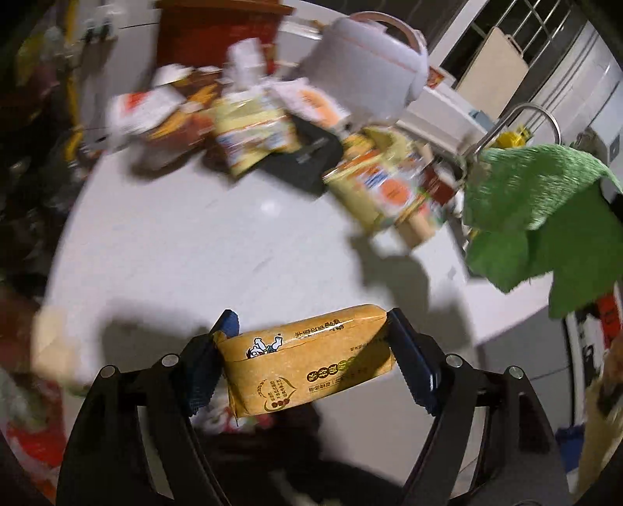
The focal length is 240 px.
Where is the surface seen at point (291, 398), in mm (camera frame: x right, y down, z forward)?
(-9, 60, 86)

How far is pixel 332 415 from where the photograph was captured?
0.536 feet

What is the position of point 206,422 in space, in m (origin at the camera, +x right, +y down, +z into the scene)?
(-0.076, 0.122, 0.128)

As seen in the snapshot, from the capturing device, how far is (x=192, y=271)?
0.180m

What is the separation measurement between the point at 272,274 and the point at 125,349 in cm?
14.2

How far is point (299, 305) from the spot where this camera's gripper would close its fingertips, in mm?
72

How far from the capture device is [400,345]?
0.087 metres

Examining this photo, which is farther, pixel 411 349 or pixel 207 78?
pixel 207 78

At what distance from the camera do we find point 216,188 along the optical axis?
0.230 metres

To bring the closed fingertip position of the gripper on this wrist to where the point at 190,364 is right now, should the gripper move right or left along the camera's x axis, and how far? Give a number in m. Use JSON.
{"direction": "left", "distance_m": 0.042}

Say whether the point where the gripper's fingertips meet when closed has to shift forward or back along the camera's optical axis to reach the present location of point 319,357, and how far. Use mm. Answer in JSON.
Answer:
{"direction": "back", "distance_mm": 41}

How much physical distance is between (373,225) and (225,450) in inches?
10.47

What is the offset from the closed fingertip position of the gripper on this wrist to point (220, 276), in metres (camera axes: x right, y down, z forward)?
(-0.076, -0.015, 0.057)

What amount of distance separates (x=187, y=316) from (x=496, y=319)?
0.436m

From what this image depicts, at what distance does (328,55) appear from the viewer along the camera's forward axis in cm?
28.9

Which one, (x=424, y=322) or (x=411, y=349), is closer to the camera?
(x=411, y=349)

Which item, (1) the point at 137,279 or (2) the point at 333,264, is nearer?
(1) the point at 137,279

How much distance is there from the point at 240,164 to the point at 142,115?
0.395 ft

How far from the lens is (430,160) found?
49.9 cm

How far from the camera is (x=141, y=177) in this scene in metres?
0.201

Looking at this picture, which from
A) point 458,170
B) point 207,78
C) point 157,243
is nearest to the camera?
point 157,243

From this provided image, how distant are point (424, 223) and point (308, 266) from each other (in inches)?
6.31

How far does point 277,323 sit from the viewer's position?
18.7 cm

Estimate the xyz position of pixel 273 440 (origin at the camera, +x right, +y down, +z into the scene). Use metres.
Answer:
(-0.029, 0.141, 0.138)

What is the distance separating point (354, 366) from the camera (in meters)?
0.096

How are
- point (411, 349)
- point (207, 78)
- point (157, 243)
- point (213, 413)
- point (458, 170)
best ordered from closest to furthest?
1. point (411, 349)
2. point (213, 413)
3. point (157, 243)
4. point (207, 78)
5. point (458, 170)

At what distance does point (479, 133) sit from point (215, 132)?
0.851 meters
